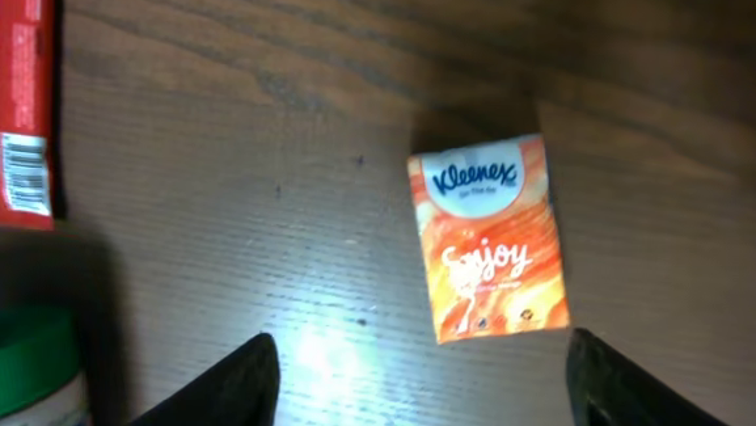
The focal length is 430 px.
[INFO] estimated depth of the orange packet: 15.4 centimetres
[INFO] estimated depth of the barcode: 17.1 centimetres
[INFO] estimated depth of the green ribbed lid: 15.7 centimetres
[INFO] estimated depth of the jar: 15.6 centimetres
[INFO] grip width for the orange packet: 5.0 centimetres
